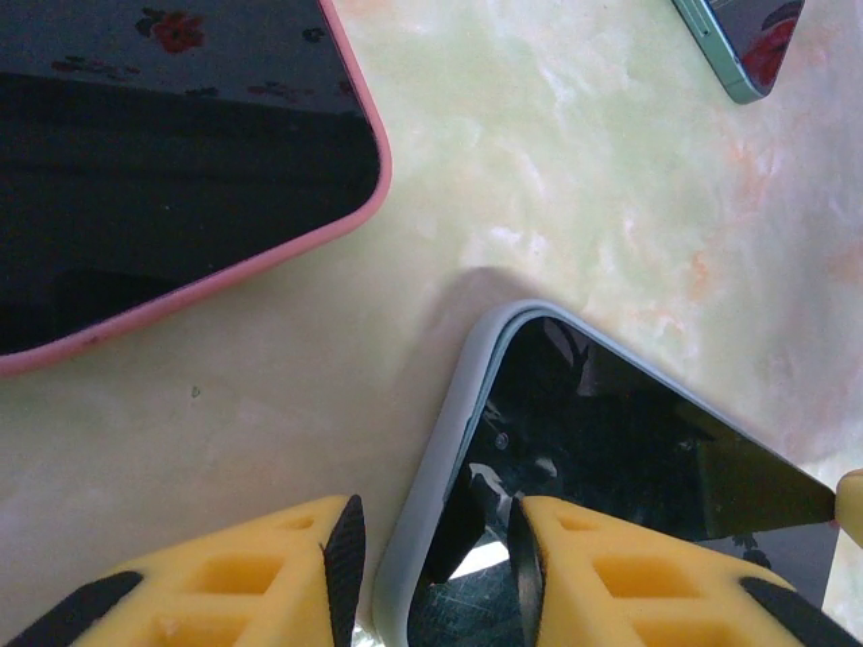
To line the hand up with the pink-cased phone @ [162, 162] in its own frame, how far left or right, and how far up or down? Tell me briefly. You'd move 1.5 in to the left and 2.2 in up.
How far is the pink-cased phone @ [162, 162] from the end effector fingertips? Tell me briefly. Something like 2.7 in.
